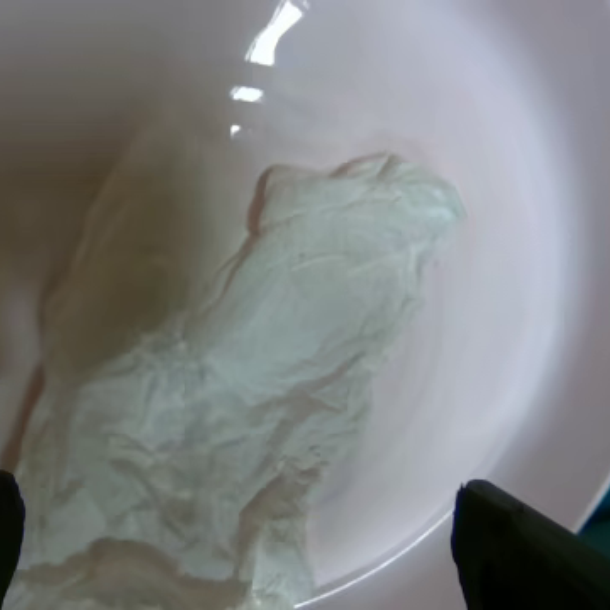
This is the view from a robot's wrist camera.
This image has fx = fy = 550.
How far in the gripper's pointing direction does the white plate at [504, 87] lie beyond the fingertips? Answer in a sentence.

Looking down the gripper's axis, the fingertips are behind the white plate by 3.8cm.

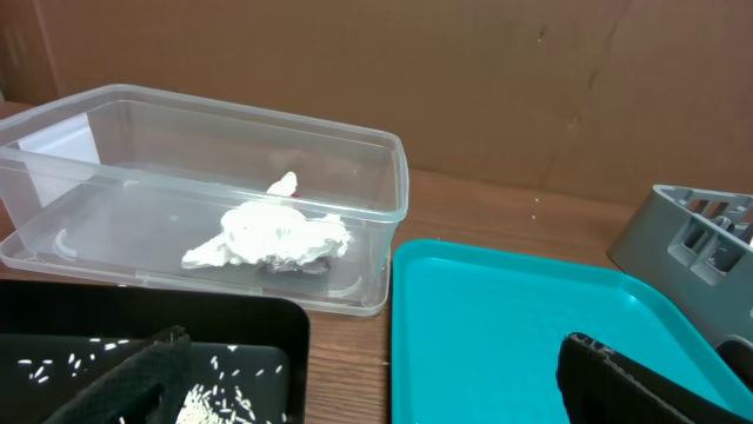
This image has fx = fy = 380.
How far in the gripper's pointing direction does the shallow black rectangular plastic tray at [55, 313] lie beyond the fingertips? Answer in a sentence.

Looking down the gripper's axis, the fingertips are behind the shallow black rectangular plastic tray by 12.2cm.

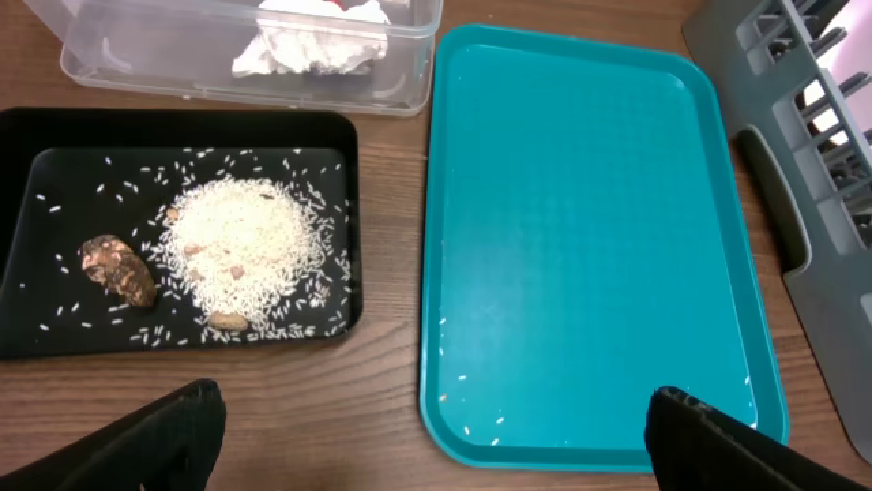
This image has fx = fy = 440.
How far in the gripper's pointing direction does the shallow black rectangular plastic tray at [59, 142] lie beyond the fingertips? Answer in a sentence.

Looking down the gripper's axis, the fingertips are behind the shallow black rectangular plastic tray by 27.8cm.

